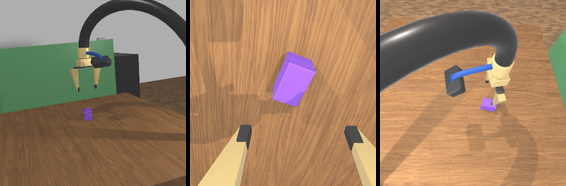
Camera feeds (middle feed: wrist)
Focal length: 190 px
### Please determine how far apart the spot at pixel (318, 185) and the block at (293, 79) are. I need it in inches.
11.9 in.

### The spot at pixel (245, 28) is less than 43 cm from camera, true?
Yes.

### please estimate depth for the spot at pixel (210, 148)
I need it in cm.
35.3 cm.

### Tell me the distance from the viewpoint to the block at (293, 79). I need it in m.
0.228 m.

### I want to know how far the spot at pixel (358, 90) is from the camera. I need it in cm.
28.5 cm.

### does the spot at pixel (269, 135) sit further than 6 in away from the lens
Yes.

